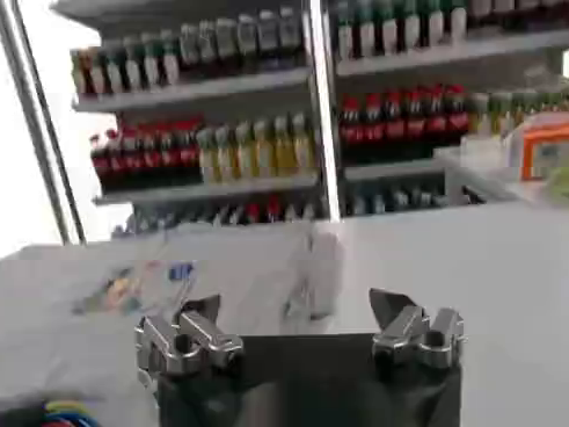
Can you tell if the surface at column 480, row 122 is closer to the camera than the surface at column 230, row 286? Return a boolean.
false
Range to the surface at column 59, row 223? Tell me briefly.
The surface at column 59, row 223 has a depth from the camera of 233.2 cm.
Where along the depth axis is the surface at column 345, row 305, counting from the camera? Tell me briefly.
The distance between the lens and the surface at column 345, row 305 is 33.9 cm.
